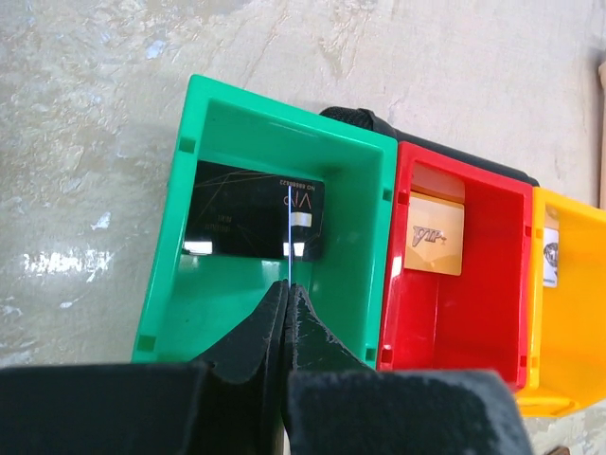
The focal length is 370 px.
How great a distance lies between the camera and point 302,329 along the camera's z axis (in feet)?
0.31

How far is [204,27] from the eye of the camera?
25.8 centimetres

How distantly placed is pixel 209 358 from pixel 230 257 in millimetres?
151

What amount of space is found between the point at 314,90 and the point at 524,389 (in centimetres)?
26.1

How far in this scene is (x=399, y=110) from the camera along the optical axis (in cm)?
32.0

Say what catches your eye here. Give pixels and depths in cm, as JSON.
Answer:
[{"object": "green bin", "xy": [350, 275], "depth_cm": 22.0}, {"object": "yellow bin", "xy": [568, 332], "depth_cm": 32.7}, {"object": "black card", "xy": [238, 213], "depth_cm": 22.5}, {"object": "gold card", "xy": [436, 234], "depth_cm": 28.6}, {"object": "red bin", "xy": [445, 323], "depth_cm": 30.4}, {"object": "thin card", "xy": [282, 228], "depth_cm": 23.6}]

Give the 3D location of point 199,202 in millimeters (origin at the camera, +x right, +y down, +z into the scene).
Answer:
(-64, -16, 216)

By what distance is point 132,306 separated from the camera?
224mm

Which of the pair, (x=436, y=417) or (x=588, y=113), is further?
(x=588, y=113)

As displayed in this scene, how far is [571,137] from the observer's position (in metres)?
0.42

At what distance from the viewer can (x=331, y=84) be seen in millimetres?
295

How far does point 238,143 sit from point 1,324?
0.16m

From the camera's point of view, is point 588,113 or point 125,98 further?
point 588,113

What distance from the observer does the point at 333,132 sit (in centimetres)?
20.2

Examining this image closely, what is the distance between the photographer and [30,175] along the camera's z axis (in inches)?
8.21

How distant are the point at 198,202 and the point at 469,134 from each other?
269 millimetres

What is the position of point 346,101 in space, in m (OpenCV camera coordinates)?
(0.030, -0.104, 0.299)

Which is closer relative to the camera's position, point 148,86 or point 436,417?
point 436,417
